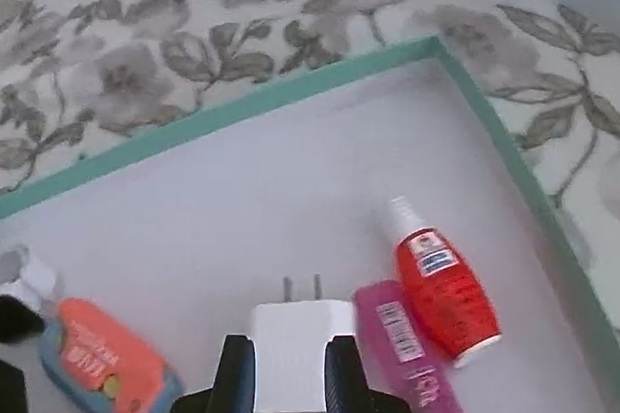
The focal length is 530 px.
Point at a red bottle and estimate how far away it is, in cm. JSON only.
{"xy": [444, 290], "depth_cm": 18.9}
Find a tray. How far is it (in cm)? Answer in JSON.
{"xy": [275, 185], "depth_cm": 25.6}
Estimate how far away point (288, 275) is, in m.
0.231
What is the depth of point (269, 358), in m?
0.186
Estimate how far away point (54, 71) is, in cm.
34.6
